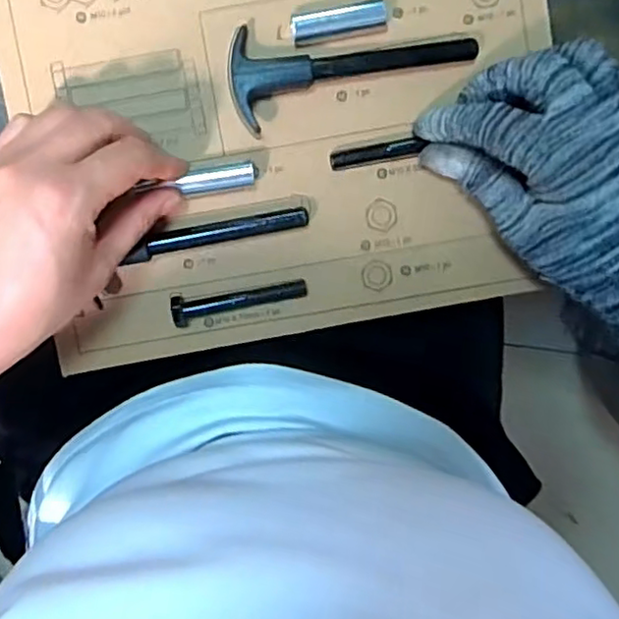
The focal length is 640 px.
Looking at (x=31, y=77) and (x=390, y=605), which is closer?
(x=390, y=605)

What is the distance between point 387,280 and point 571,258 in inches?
3.69

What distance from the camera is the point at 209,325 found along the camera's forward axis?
367 millimetres

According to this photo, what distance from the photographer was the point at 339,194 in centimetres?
35.8

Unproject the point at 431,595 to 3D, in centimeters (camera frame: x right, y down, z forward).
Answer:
(4.0, 9.5, 23.5)

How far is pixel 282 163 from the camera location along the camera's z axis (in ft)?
1.155

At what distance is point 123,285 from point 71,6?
0.515 ft

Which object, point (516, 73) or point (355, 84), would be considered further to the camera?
point (355, 84)

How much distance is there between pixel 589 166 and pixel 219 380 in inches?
9.40

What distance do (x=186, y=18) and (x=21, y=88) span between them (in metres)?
0.099

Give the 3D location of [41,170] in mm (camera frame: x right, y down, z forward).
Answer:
(-119, -62, 268)

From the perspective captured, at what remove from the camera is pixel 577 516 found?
1219 millimetres

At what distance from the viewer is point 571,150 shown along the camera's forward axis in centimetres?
29.8

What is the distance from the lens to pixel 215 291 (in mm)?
364

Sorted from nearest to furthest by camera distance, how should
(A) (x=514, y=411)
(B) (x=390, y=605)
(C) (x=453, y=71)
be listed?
(B) (x=390, y=605) → (C) (x=453, y=71) → (A) (x=514, y=411)

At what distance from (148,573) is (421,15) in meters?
0.300

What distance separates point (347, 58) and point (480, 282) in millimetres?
145

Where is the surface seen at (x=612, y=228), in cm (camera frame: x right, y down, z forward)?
(13.8, -3.9, 31.0)

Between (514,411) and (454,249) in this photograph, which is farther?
(514,411)

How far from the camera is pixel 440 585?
9.41 inches

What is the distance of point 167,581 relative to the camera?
0.767 ft

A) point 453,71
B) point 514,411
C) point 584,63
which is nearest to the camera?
point 584,63

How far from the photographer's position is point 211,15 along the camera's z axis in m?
0.333
